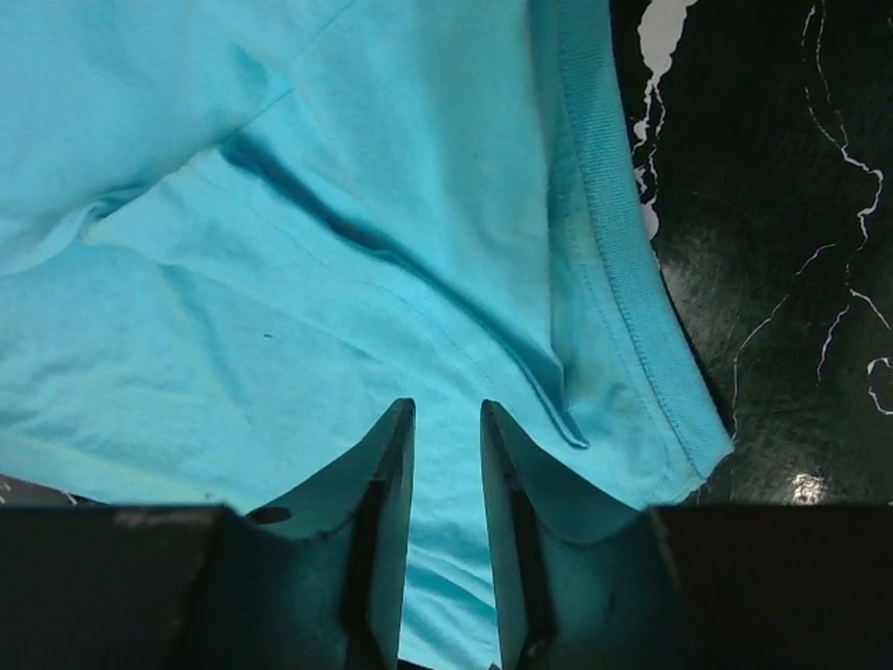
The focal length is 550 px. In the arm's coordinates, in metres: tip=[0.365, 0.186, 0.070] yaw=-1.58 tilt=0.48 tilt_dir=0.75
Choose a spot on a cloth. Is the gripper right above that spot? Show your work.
Cloth: pixel (289, 215)
Where the gripper would land: (499, 322)
Gap right in the picture ≈ -0.068 m
Gap up in the picture ≈ 0.036 m
Picture right, in the arm's axes = (cos(yaw), sin(yaw)) = (cos(-1.58), sin(-1.58)) = (-0.009, -1.000)
Picture up, in the arm's axes = (-sin(yaw), cos(yaw)) = (1.000, -0.009)
Move = gap right × picture right + gap up × picture up = -0.068 × (-0.009, -1.000) + 0.036 × (1.000, -0.009) = (0.037, 0.068) m
Goal = tip + move = (0.365, 0.186) + (0.037, 0.068) = (0.402, 0.254) m
Length of the move = √(0.037² + 0.068²) = 0.077 m
Lined up (within 0.02 m)? 0.077 ≥ 0.02, so no
